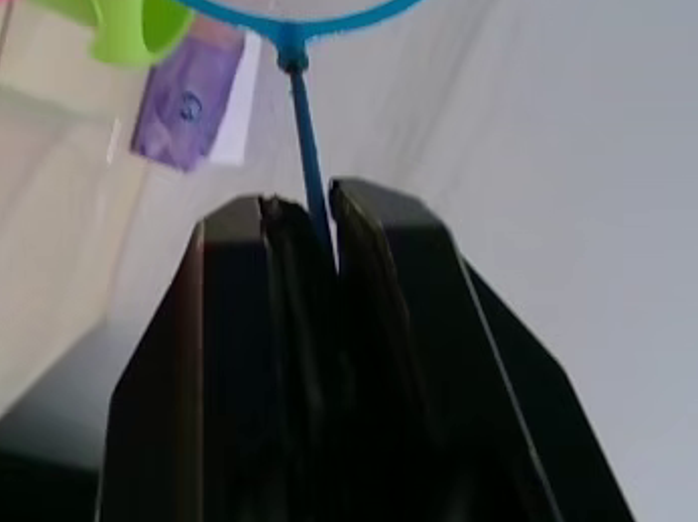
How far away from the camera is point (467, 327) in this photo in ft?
0.223

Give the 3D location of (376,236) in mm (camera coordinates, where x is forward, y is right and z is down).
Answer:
(72, 2, -2)

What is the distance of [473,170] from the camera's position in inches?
29.66

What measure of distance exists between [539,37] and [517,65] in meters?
0.030

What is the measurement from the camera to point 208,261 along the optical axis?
0.071m

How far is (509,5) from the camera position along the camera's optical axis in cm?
71.0

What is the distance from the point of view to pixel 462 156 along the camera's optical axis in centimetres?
75.0

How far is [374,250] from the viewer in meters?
0.072

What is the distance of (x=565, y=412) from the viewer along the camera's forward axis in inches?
2.65

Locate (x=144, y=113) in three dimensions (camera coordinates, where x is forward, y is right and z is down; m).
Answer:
(0.600, -0.159, -0.115)

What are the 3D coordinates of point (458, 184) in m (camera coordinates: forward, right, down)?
(0.758, 0.100, -0.072)

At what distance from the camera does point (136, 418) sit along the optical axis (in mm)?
65

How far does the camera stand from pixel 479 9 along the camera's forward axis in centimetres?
71.0
